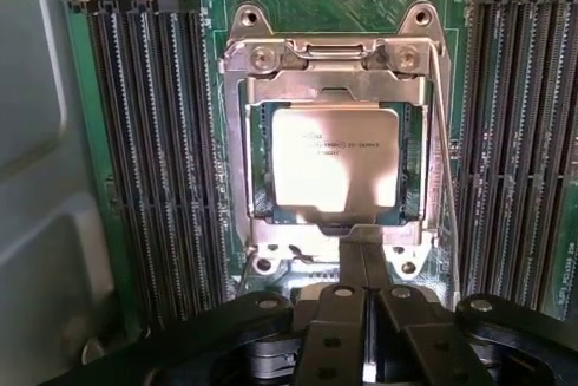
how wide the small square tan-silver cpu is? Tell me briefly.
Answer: I'd say 0.042 meters.
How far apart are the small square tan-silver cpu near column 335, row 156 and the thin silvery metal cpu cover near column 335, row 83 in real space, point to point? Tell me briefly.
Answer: About 0.025 meters, straight-line.
